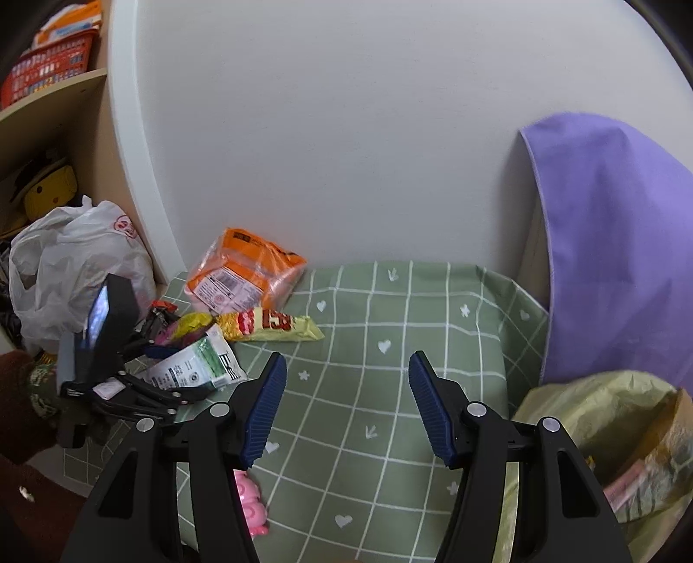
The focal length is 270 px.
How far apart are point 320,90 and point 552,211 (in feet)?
0.92

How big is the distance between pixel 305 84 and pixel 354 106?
0.217 ft

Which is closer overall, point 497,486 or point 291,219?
point 497,486

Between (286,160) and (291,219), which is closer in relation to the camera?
(286,160)

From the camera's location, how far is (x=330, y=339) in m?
0.34

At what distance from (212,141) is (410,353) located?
1.298ft

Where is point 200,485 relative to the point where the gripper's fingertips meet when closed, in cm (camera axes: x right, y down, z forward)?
(-3.6, 1.0, -8.5)

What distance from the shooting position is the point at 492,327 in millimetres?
286

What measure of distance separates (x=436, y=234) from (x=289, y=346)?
0.787 feet

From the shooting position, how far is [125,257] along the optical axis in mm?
346

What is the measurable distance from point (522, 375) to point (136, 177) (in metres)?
0.69

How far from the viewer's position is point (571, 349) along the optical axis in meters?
0.19

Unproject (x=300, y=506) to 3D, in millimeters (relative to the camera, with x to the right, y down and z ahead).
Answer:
(-43, 203, 191)

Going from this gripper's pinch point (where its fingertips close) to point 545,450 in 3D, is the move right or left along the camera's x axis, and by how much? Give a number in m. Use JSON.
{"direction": "right", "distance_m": 0.055}

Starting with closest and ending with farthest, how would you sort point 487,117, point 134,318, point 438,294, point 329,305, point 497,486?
point 497,486 → point 134,318 → point 487,117 → point 438,294 → point 329,305

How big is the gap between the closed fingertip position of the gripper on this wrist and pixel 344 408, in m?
0.17

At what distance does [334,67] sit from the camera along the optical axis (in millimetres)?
221

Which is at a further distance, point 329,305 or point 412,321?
point 329,305

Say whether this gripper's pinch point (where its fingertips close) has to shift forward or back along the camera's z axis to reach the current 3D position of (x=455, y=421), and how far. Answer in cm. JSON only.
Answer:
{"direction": "back", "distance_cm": 5.7}

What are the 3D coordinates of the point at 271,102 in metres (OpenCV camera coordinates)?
(-0.094, -0.235, 0.264)

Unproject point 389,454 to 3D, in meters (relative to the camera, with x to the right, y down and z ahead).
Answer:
(0.042, 0.163, 0.229)

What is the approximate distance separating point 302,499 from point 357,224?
1.069 ft

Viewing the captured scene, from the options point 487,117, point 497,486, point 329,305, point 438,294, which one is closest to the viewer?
point 497,486

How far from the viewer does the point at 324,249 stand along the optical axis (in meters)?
0.38

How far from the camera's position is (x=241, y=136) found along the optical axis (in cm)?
30.3

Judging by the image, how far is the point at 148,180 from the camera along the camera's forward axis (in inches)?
14.77

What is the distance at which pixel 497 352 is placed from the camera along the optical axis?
26.7 centimetres
